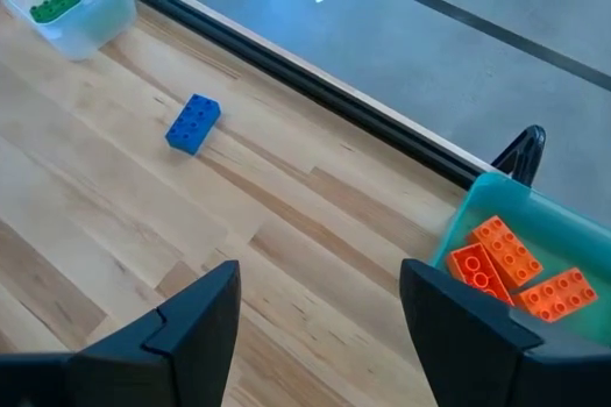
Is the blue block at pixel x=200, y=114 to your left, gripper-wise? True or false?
true
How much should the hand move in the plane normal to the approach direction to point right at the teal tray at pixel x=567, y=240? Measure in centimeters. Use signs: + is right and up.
25.0, -9.4
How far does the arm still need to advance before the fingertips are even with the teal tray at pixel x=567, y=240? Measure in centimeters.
22.4
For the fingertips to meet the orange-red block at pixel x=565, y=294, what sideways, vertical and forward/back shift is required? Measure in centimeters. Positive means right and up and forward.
23.8, -13.6, 19.5
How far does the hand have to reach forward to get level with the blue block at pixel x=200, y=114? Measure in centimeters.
33.9
